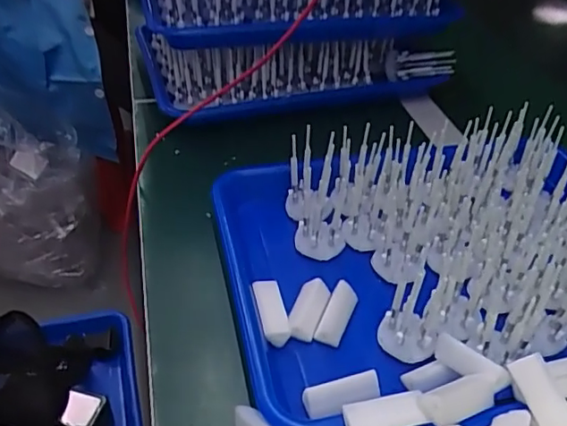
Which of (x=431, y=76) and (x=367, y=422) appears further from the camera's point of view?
(x=431, y=76)

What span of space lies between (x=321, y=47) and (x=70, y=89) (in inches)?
29.72

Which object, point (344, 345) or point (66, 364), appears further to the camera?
point (66, 364)

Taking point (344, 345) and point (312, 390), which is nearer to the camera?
point (312, 390)

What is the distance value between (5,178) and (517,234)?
3.549 feet

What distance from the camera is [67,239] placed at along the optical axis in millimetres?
1251

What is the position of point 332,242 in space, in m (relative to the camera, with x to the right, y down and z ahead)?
(0.038, 0.023, 0.435)

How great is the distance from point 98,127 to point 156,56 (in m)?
0.635

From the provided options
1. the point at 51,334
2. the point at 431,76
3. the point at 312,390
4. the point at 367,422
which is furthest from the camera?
the point at 51,334

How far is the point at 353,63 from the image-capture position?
629mm

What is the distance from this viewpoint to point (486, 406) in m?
0.313

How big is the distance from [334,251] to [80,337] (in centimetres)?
46.9

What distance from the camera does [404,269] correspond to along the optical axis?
1.379 ft

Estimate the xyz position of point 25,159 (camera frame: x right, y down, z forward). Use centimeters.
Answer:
(-51.9, -10.7, 113.0)

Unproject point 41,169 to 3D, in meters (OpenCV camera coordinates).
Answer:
(-0.496, -0.089, 1.151)

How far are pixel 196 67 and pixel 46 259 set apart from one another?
850mm

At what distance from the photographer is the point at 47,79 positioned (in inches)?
43.48

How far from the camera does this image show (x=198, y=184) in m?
0.525

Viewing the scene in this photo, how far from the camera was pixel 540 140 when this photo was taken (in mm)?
482

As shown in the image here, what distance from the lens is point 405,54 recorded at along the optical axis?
651 millimetres

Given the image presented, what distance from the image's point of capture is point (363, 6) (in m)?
0.604

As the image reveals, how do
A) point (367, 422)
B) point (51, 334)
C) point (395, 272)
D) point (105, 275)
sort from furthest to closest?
point (105, 275) → point (51, 334) → point (395, 272) → point (367, 422)

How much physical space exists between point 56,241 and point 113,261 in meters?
0.130
